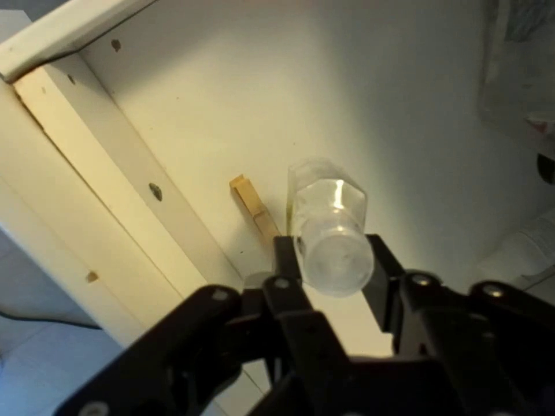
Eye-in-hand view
Prompt: Judging by depth only, is point 495,338 nearer to the viewer than point 89,219? Write 1 for yes and 0 for no.
Response: 1

Prompt: Judging by depth only, is point 67,249 nearer to the viewer than point 169,212? Write 1 for yes and 0 for no.
Response: 1

Prompt: Judging by depth only, is point 350,311 nearer to the viewer than point 330,212? Write 1 for yes and 0 for no.
Response: 0

Prompt: camera to point 299,56 distance pls
Measure in cm.
Response: It's 25.3cm away.

Prompt: What distance separates point 67,249 from point 299,56? Measure in cm.
Response: Just about 17.4cm.

Prompt: Between point 169,212 and point 495,338, what's the distance? Measure in cm.
Response: Close to 15.8cm.

Prompt: distance from point 89,219 to point 330,212? Measure in cm.
Response: The distance is about 9.6cm.

